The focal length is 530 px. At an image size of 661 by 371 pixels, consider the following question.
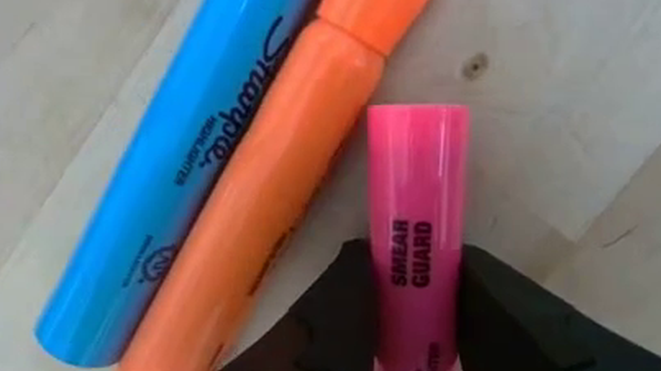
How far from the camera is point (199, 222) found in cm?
9.2

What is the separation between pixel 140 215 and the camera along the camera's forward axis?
90 millimetres

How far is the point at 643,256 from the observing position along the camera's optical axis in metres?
0.091

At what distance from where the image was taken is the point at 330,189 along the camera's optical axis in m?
0.098

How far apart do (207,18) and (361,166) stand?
36 millimetres

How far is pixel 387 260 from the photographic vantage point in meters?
0.087

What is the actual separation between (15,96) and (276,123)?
0.050 meters

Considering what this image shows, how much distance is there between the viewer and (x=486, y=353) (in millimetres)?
80

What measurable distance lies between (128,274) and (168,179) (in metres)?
0.018

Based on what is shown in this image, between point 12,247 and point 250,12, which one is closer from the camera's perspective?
point 250,12

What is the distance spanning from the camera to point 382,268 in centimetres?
8.8

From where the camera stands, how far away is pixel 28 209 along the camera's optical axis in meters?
0.102

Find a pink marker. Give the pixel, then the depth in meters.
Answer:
[414, 255], 0.085 meters

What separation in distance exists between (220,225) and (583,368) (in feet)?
0.188

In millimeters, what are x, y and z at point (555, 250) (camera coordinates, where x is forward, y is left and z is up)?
(93, -40, -12)

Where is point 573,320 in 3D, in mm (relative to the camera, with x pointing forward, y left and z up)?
(70, -33, -18)
